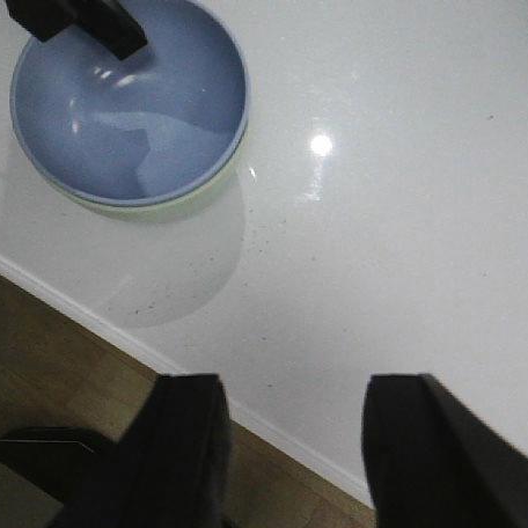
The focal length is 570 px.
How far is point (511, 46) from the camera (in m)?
0.433
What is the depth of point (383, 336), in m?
0.351
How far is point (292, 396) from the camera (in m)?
0.337
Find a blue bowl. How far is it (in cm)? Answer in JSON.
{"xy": [132, 132], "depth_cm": 38.0}
